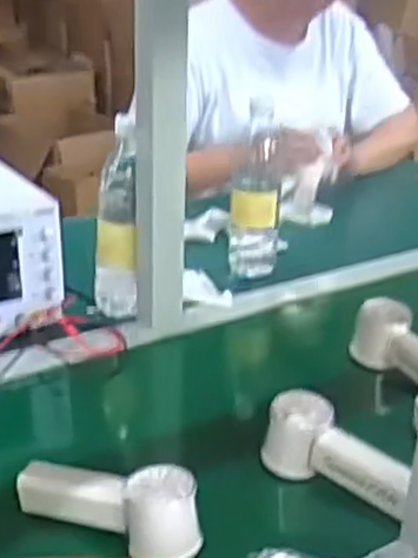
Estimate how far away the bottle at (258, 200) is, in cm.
106.0
